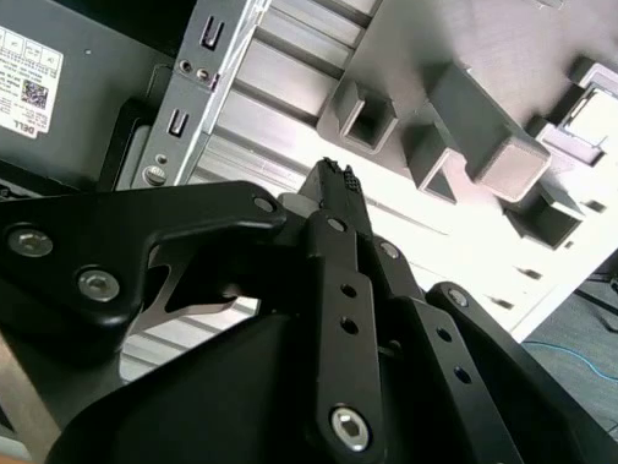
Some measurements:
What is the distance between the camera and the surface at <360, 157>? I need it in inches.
~15 in
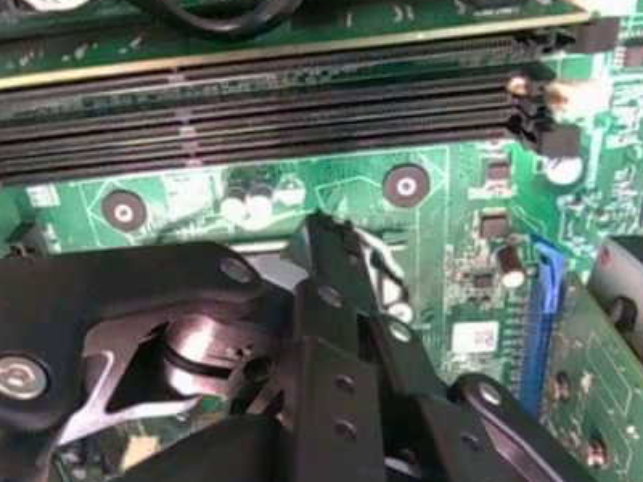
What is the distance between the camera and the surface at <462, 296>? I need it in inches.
~7 in
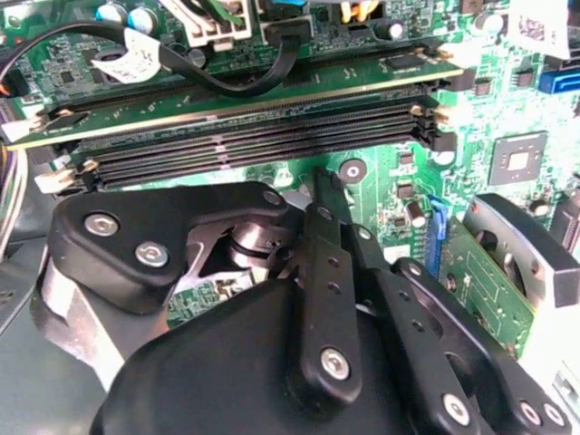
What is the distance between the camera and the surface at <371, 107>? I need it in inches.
~5 in
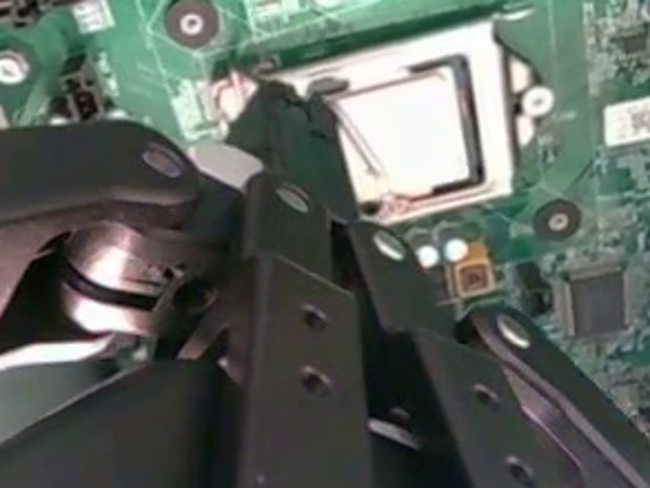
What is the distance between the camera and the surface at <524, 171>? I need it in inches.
~9 in
